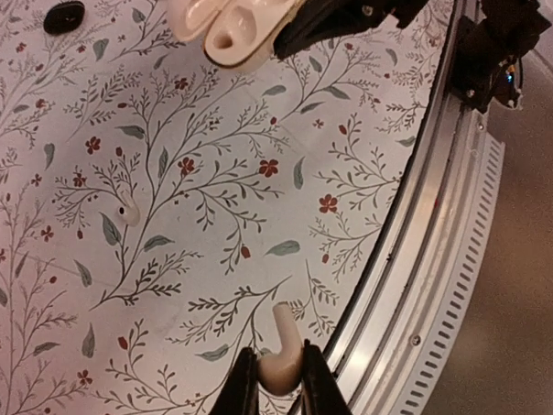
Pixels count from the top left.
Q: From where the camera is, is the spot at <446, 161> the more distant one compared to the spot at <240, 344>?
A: yes
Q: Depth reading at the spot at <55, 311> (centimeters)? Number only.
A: 21.8
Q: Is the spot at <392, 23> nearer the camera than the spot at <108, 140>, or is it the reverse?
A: spot at <108, 140>
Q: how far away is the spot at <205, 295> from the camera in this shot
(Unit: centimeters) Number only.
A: 24.6
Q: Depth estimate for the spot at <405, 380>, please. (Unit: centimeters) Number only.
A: 25.5
